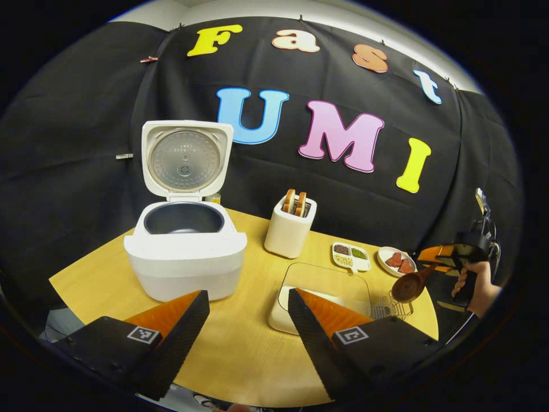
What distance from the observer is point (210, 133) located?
0.40 m

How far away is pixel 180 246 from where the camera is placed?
0.824 ft

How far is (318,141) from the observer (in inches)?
27.01

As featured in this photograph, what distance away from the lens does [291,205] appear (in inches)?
21.97

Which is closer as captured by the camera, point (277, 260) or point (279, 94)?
point (277, 260)

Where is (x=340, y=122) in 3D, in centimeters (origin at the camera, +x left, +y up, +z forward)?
(-28.3, 38.5, 64.5)

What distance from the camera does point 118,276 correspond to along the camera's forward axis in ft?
0.99

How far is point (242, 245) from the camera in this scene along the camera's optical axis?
29.9 centimetres

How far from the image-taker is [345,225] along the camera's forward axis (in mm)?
774

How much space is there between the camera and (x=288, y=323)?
279 mm

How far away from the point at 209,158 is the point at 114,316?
0.51 meters

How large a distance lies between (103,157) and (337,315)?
1.05m

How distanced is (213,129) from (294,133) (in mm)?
387

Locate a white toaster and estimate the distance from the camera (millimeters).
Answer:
(289, 232), 517 millimeters

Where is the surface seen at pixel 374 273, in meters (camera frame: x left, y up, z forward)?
(-0.360, -0.260, 0.534)

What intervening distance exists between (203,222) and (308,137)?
0.54m

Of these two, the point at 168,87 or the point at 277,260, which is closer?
the point at 277,260

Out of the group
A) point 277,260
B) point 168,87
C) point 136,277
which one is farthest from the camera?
point 168,87

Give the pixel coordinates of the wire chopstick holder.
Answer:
[390,309]

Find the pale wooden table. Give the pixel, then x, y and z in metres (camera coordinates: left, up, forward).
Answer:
(234, 349), at (0.060, -0.306, 0.236)

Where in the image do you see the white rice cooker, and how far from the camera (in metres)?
(186,257), 0.239 metres
